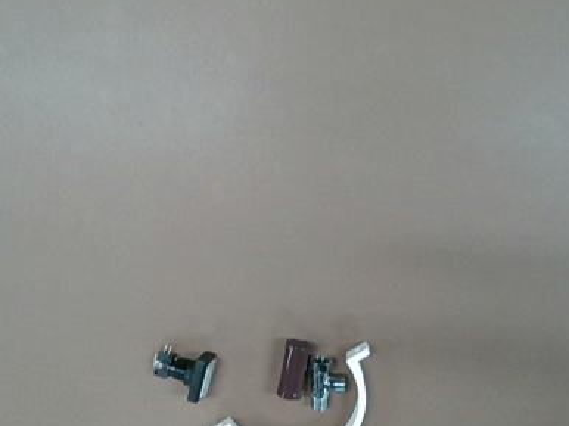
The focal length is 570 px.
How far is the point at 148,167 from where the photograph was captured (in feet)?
1.982

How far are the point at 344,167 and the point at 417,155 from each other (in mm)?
76

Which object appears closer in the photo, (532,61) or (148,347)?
(532,61)

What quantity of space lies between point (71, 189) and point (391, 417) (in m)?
0.429

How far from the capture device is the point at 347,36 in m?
0.586

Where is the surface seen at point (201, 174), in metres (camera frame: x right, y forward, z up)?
(-0.087, 0.603, 0.039)

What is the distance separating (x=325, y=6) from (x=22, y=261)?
0.415 meters

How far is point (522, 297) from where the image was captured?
1.982 feet

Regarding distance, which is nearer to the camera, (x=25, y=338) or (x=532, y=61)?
(x=532, y=61)

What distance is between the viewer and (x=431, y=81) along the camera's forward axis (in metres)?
0.588

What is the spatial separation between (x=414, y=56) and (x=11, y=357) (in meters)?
0.543

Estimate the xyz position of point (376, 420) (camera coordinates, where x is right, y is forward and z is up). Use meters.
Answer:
(0.103, 0.621, -0.233)

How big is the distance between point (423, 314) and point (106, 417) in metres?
0.376

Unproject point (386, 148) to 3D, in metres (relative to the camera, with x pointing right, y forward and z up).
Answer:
(0.104, 0.595, 0.065)

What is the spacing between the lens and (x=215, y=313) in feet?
2.020

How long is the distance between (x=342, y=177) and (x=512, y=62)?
0.655 ft

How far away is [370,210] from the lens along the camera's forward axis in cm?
60.1

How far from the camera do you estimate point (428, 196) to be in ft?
1.961

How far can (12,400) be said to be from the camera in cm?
63.2

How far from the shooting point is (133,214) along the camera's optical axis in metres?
0.609
